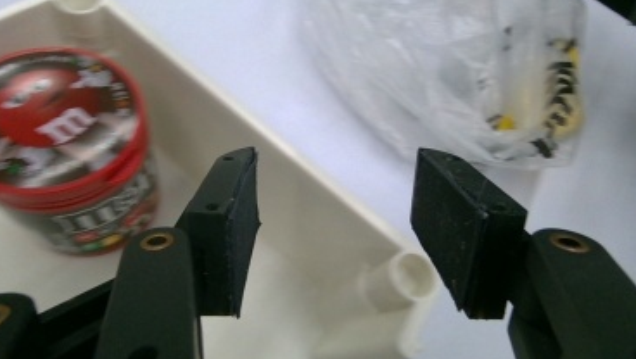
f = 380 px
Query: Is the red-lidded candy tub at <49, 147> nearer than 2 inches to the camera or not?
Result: no
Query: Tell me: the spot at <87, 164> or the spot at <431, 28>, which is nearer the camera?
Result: the spot at <87, 164>
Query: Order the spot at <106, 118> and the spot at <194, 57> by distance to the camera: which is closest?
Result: the spot at <106, 118>
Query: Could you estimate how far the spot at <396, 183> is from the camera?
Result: 10 inches
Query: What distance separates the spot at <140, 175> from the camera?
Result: 6 inches
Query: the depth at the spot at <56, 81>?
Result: 5 inches
